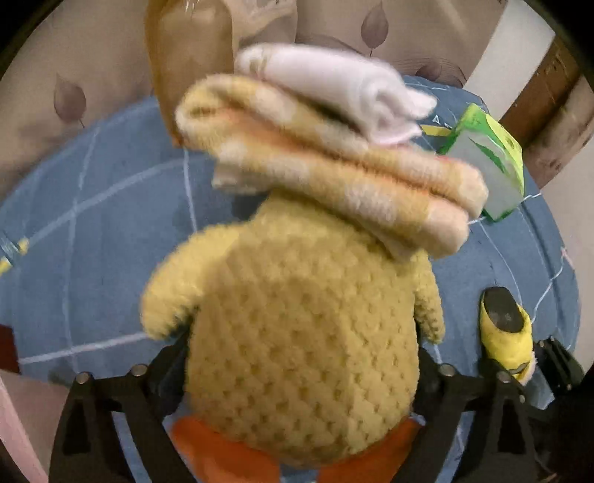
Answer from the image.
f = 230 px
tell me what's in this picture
a yellow plush toy with orange feet lies on a blue-covered table with folded towels over its top end, with a few other items around it and black gripper parts in front.
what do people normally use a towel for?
drying things off
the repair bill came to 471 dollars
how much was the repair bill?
the repair bill was 471 dollars.
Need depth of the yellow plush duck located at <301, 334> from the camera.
The yellow plush duck located at <301, 334> sits 5.5 centimetres from the camera.
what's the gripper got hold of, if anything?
it looks like the yellow plush toy
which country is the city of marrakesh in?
marrakesh is in morocco.
